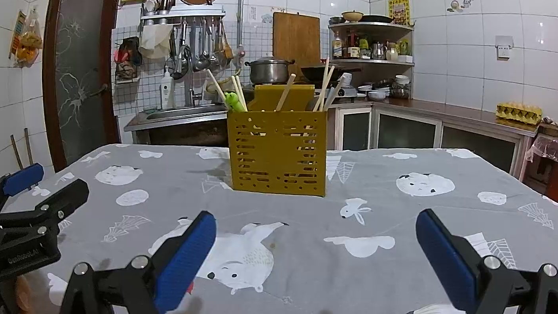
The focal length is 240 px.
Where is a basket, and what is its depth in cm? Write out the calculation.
Position in the image: (277, 150)
Endpoints: (230, 152), (325, 153)
Apparent size = √((325 - 230)² + (153 - 152)²) = 95 px
True size ≈ 14.9 cm
Distance = focal length × true size / apparent size = 240 × 14.9 / 95 = 37.6 cm
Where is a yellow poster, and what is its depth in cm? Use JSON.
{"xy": [398, 7], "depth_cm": 194.3}
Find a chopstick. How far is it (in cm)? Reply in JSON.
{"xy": [281, 98], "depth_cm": 33.7}
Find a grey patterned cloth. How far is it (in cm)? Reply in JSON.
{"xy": [312, 295], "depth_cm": 18.3}
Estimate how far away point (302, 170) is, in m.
0.365
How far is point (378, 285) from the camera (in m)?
0.191
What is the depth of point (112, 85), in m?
1.184
